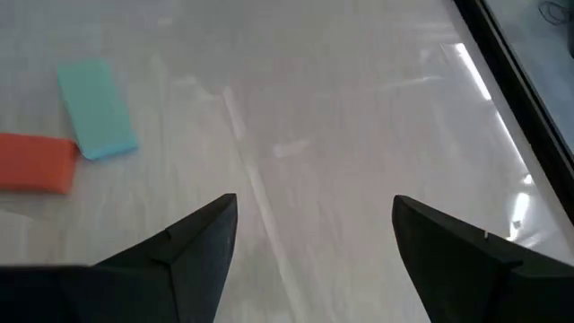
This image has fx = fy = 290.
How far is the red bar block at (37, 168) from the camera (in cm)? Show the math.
Real size ≈ 3.1 cm
Opposite edges: (36, 191), (39, 136)
Size in the image = √((39 - 36)² + (191 - 136)²) = 55 px
Distance from the camera = focal length × real size / size in the image = 290 × 3.1 / 55 = 16.3 cm
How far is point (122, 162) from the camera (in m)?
0.19
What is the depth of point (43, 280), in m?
0.03
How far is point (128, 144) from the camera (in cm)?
18.4
